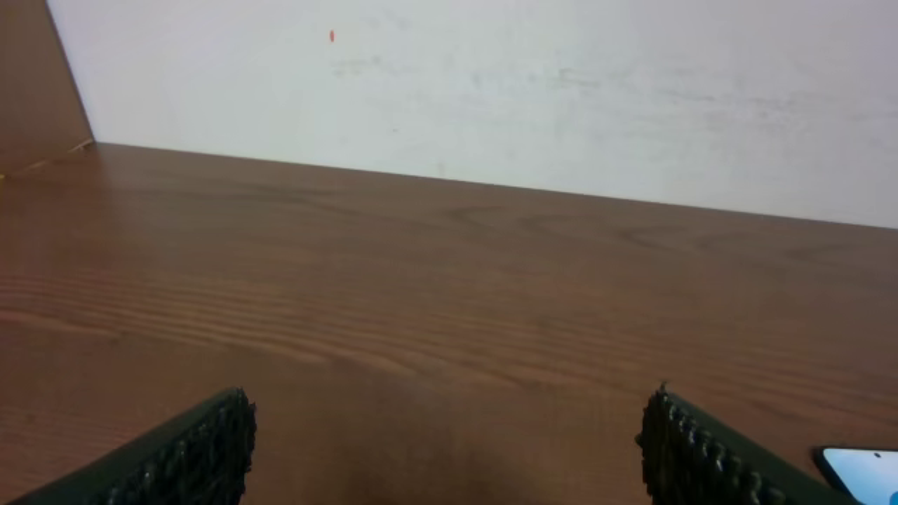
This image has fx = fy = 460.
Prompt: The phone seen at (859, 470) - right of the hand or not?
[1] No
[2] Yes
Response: 2

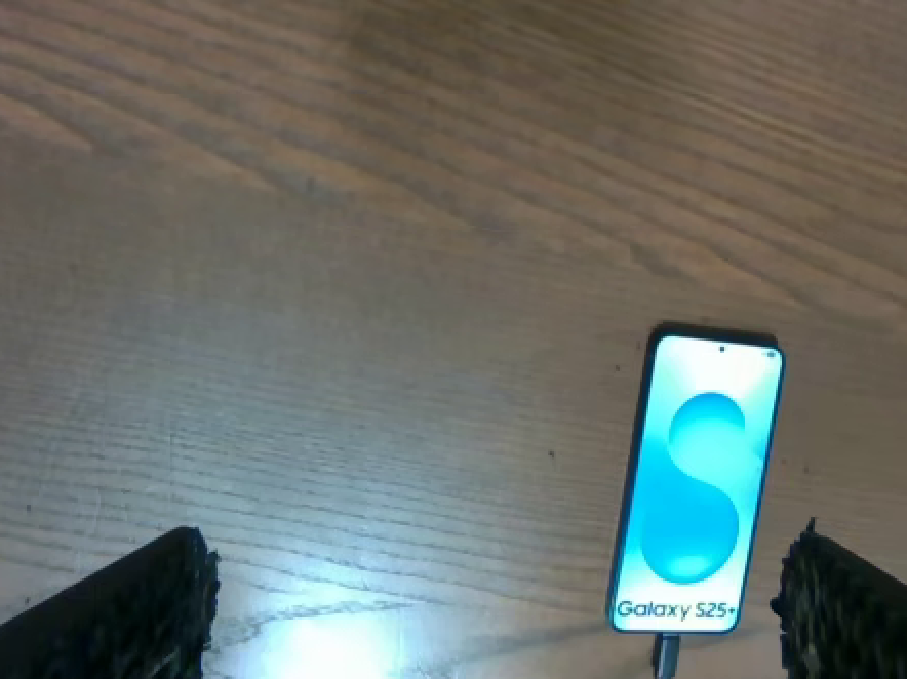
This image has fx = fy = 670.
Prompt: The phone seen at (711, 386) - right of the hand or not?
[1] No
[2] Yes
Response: 2

